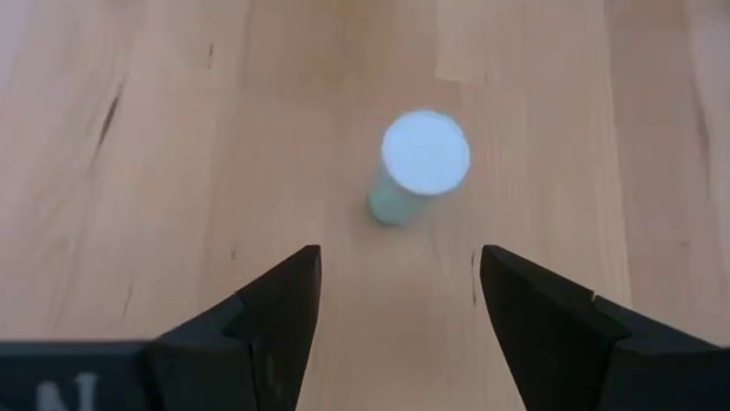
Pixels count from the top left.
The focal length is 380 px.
camera depth of the surface at column 396, row 51 = 19.6 centimeters
camera depth of the surface at column 716, row 331 = 17.5 centimeters
distance from camera to the surface at column 13, row 324 = 14.7 centimeters
distance from camera to the surface at column 127, row 125 = 17.1 centimeters
